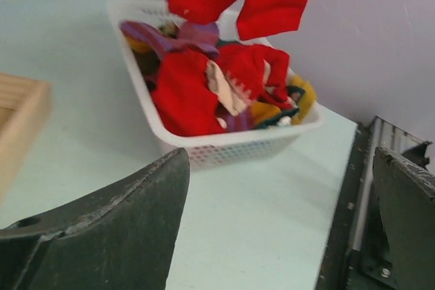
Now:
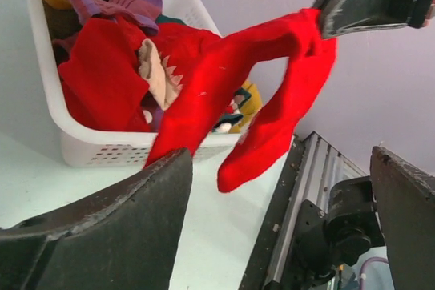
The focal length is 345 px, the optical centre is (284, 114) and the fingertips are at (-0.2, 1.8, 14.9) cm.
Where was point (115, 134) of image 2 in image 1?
[200, 139]
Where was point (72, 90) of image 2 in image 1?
[163, 111]
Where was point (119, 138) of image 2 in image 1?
[203, 142]
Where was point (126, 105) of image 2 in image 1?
[204, 115]
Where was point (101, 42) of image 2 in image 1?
[177, 71]
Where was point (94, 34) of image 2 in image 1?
[170, 65]
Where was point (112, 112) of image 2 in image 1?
[194, 122]
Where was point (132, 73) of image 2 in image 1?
[204, 89]
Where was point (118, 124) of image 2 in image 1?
[200, 131]
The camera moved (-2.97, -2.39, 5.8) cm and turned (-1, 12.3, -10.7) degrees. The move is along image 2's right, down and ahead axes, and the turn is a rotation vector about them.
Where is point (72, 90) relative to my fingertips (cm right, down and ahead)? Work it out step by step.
Match in image 1: (163, 111)
Lens distortion: small
Without the rotation = (163, 111) rotated by (1, -12.3, 10.7) degrees = (76, 72)
Shift in y = 72 - 90 = -18 px
Pixels from centre = 72 - 114 = -42 px
Depth = (focal length * move down - pixels from centre * move ahead) / shift = (345 * (-2.39) - (-42) * 5.8) / (-18) = (-824.55 - (-243.6)) / (-18) = -580.95 / (-18) = 32.3 cm
Right of the camera ~ -20.0 cm
Down from the camera ~ -2.2 cm
Offset = (right, down, depth) - fingertips = (-20.0, -2.2, 32.3) - (-0.2, 1.8, 14.9) = (-19.8, -4.0, 17.4) cm
Is that point where the fingertips would close? no
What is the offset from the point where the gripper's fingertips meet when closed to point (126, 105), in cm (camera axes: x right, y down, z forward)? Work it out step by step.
Match in image 1: (204, 115)
Lens distortion: small
Without the rotation = (204, 115) rotated by (1, -12.3, 10.7) degrees = (123, 86)
Shift in y = 86 - 105 = -19 px
Pixels from centre = 86 - 114 = -28 px
Depth = (focal length * move down - pixels from centre * move ahead) / shift = (345 * (-2.39) - (-28) * 5.8) / (-19) = (-824.55 - (-162.4)) / (-19) = -662.15 / (-19) = 34.9 cm
Right of the camera = (x - centre x) * depth / focal length = (126 - 284) * 34.9 / 345 = -16.0 cm
Down from the camera = (y - centre y) * depth / focal length = (105 - 114) * 34.9 / 345 = -0.9 cm
Offset = (right, down, depth) - fingertips = (-16.0, -0.9, 34.9) - (-0.2, 1.8, 14.9) = (-15.8, -2.7, 20.0) cm
Is that point where the fingertips would close? no
